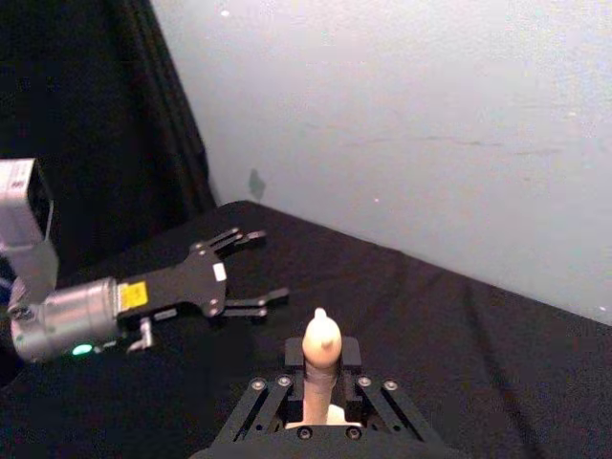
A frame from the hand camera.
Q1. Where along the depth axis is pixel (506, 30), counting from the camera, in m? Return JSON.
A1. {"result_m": 0.337}

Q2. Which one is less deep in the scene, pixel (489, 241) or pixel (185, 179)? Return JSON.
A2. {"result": "pixel (489, 241)"}

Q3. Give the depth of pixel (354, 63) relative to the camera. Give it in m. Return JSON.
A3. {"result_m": 0.480}

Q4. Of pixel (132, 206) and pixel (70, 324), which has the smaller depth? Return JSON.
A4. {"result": "pixel (70, 324)"}

